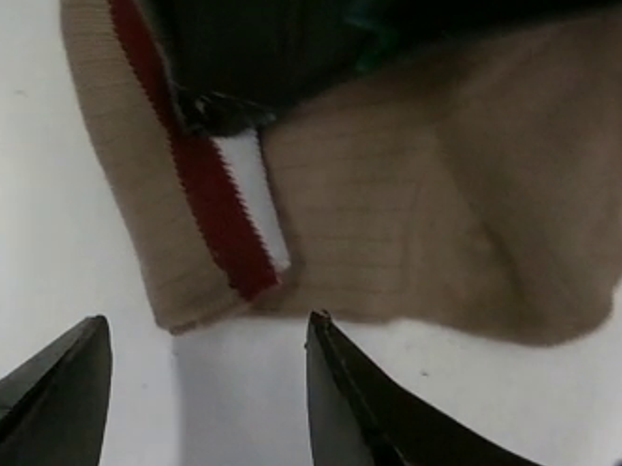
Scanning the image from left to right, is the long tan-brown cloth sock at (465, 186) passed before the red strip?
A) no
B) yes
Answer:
A
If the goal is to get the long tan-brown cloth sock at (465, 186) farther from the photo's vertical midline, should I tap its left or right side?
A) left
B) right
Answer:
A
